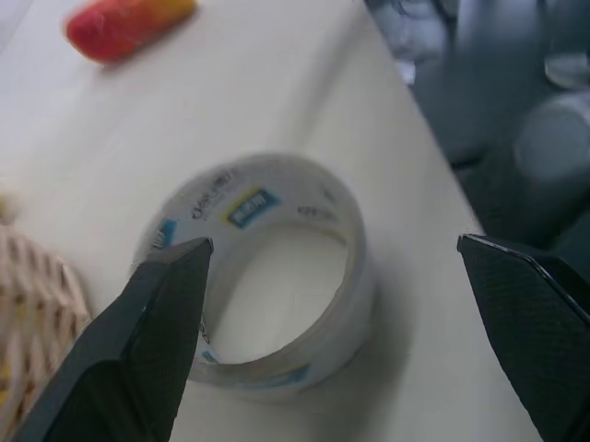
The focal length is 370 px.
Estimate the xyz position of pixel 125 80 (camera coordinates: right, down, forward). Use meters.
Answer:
(-0.167, -0.141, 0.357)

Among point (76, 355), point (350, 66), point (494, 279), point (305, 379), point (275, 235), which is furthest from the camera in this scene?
point (350, 66)

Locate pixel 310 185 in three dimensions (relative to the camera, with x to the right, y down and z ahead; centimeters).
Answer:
(0.7, -1.6, 15.9)

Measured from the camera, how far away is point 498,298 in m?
0.08

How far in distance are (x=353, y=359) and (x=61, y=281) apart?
0.16m

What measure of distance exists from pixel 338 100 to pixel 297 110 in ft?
0.09

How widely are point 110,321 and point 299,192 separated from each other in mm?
115

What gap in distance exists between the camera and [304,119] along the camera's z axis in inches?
9.39

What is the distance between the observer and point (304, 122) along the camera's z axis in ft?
0.77

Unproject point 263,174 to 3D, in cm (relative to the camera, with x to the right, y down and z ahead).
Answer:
(-1.4, -2.1, 16.2)

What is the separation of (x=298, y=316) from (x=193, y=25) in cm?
34.6

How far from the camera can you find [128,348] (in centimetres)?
5.8

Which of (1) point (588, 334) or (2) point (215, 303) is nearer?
(1) point (588, 334)

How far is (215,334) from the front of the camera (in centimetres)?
16.6

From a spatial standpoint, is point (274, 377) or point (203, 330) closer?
point (274, 377)

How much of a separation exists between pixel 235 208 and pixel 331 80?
13.3 centimetres

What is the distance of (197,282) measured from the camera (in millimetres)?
89

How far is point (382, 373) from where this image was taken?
0.14 meters

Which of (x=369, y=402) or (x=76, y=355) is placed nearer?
(x=76, y=355)

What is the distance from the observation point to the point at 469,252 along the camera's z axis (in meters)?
0.10

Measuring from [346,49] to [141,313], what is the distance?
0.26 meters

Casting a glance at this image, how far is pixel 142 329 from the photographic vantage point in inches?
2.41

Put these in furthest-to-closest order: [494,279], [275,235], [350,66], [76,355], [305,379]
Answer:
1. [350,66]
2. [275,235]
3. [305,379]
4. [494,279]
5. [76,355]
